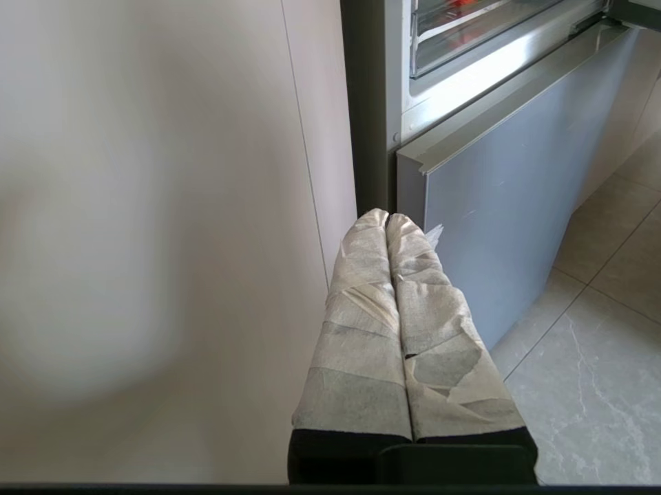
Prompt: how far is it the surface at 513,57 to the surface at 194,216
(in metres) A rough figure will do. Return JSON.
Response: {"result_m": 0.52}

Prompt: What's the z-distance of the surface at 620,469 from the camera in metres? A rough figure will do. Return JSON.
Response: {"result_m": 0.99}

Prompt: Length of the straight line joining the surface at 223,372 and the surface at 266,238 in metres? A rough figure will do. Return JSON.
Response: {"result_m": 0.19}

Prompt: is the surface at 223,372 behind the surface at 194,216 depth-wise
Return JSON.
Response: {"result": true}

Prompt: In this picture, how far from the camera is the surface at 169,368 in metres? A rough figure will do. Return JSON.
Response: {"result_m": 0.50}

